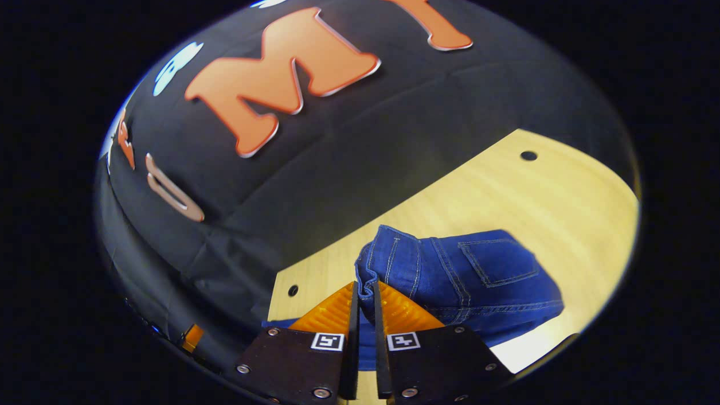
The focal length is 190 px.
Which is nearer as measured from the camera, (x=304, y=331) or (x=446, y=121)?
(x=304, y=331)

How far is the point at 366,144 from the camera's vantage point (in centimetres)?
27.9

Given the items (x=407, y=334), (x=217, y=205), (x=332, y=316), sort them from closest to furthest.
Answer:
(x=407, y=334), (x=332, y=316), (x=217, y=205)

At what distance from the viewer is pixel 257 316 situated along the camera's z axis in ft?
1.190

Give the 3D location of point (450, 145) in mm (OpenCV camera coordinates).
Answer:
(179, -130, 319)

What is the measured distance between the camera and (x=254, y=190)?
0.870ft

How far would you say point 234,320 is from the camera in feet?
1.096

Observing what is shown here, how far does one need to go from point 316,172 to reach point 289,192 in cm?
5.8

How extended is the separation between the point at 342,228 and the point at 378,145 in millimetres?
185

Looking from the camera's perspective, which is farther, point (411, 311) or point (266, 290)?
point (266, 290)

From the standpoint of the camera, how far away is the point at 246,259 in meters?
0.311

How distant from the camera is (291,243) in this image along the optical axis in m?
0.330

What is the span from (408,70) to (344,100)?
0.408ft

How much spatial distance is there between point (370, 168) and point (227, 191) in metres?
0.249

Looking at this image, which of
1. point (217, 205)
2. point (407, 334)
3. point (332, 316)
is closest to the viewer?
point (407, 334)

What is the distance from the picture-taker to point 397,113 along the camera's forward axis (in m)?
0.264

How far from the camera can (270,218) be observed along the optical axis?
295 mm

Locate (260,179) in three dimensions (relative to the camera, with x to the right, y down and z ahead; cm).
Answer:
(-15.7, -4.1, 25.9)

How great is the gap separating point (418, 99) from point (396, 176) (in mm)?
165

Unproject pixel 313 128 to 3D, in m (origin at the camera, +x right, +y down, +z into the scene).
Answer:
(-0.067, -0.121, 0.239)

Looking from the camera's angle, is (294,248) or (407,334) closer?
(407,334)

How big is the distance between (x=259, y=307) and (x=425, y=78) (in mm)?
681

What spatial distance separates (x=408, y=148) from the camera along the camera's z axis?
0.993 ft
